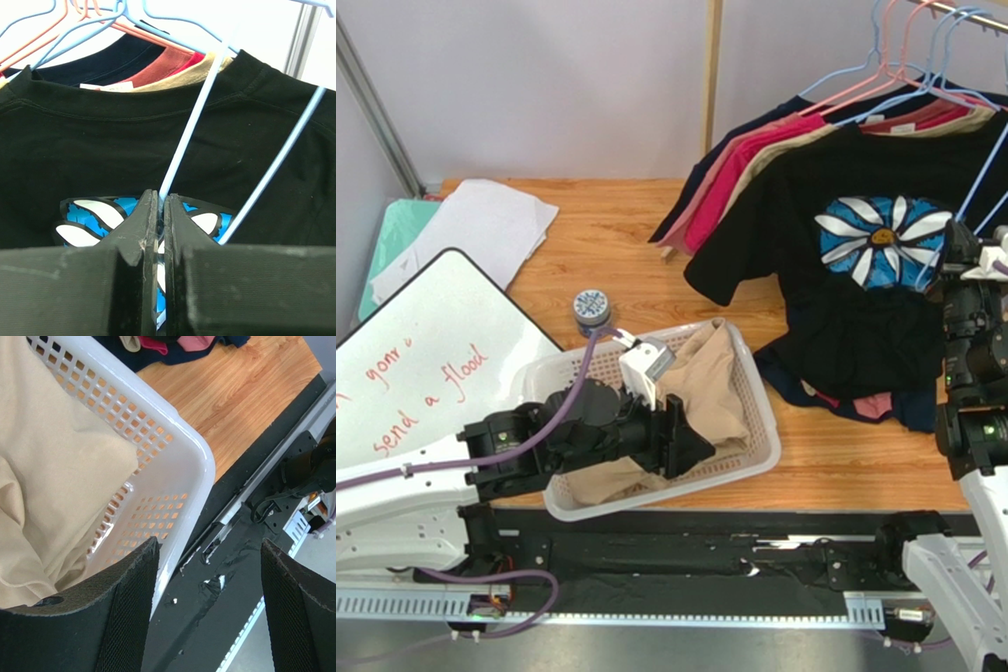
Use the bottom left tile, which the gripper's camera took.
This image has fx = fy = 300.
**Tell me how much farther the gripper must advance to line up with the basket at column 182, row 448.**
Approximately 14.1 centimetres.

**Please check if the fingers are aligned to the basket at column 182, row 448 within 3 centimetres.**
No.

